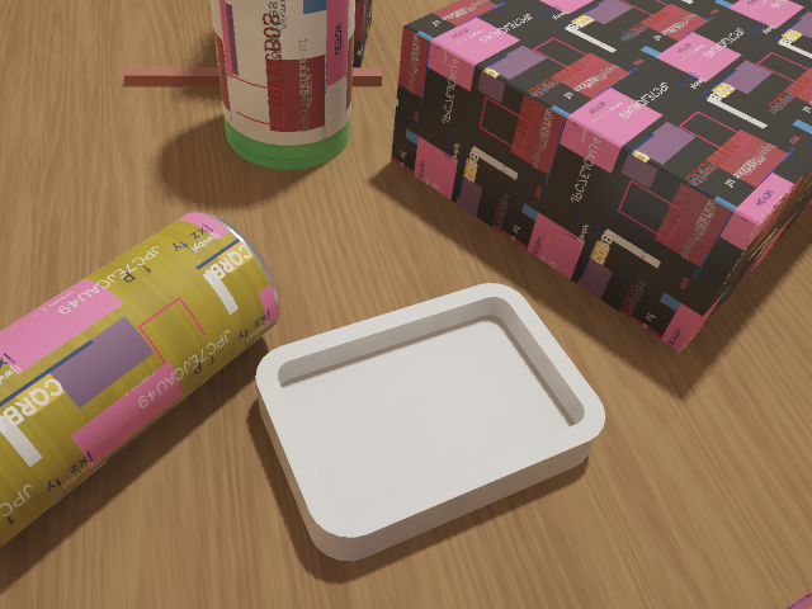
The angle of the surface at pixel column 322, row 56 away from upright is 0 degrees.
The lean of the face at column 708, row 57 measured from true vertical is 90 degrees.
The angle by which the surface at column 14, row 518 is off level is 89 degrees.
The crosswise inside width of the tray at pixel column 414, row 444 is 6 centimetres.
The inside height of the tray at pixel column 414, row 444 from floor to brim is 1 centimetre.
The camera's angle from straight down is 41 degrees.
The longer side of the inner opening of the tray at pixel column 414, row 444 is 10 centimetres.
